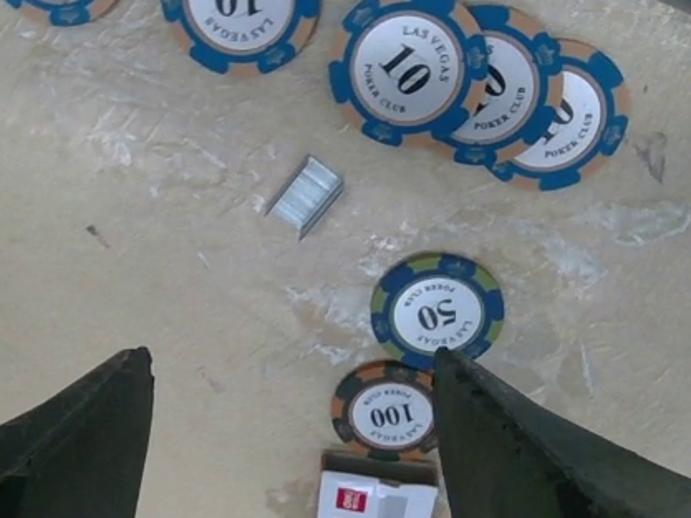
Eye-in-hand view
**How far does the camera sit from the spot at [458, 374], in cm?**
13.5 centimeters.

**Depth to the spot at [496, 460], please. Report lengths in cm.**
10.8 centimeters.

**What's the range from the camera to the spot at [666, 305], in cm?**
21.8 centimeters.

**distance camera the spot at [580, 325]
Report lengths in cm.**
22.2 centimeters.

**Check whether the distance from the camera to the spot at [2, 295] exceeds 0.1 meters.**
Yep.

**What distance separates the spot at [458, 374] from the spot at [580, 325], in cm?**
10.1 centimeters.

